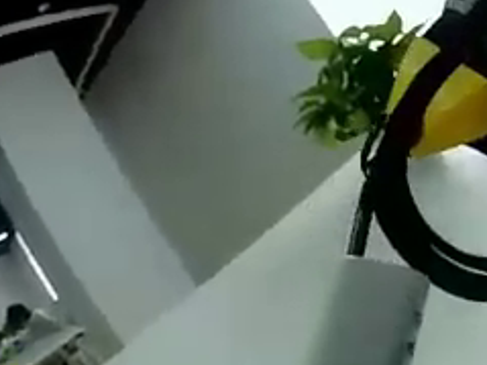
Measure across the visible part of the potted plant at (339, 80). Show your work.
Real size ≈ 28.5 cm
Edge pixels: (316, 139), (361, 27)
Size in the image = √((361 - 316)² + (139 - 27)²) = 121 px
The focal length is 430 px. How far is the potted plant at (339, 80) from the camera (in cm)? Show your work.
Distance = focal length × real size / size in the image = 430 × 28.5 / 121 = 101.3 cm
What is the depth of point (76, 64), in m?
3.577
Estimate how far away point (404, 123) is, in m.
0.184
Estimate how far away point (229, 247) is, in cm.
356.0
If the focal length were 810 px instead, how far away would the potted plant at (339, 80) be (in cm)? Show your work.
Distance = focal length × real size / size in the image = 810 × 28.5 / 121 = 190.8 cm
